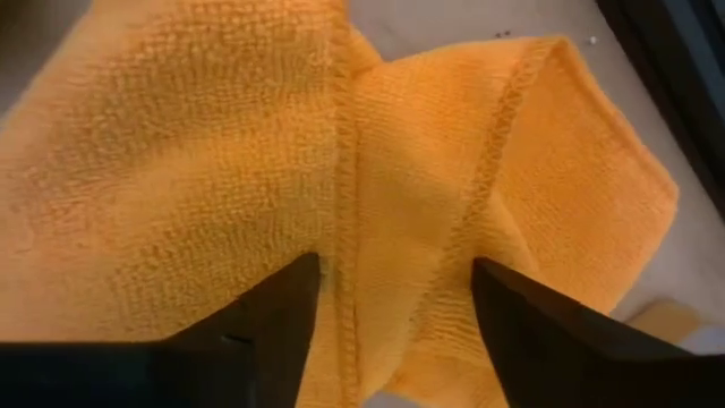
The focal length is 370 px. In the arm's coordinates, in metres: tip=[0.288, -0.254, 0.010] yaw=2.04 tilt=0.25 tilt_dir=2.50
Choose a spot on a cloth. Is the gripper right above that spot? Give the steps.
Cloth: pixel (222, 145)
Where the gripper would land: (399, 267)
Offset right in the picture ≈ -0.047 m
Offset up in the picture ≈ 0.036 m
Picture right, in the arm's axes = (cos(yaw), sin(yaw)) = (cos(2.04), sin(2.04)) = (-0.452, 0.892)
Picture up, in the arm's axes = (-sin(yaw), cos(yaw)) = (-0.892, -0.452)
Move = offset right × picture right + offset up × picture up = -0.047 × (-0.452, 0.892) + 0.036 × (-0.892, -0.452) = (-0.011, -0.058) m
New position = tip + move = (0.288, -0.254) + (-0.011, -0.058) = (0.277, -0.312) m
Distance to move = √((-0.011)² + (-0.058)²) = 0.059 m
Lined up (within 0.02 m)? 0.059 ≥ 0.02, so no
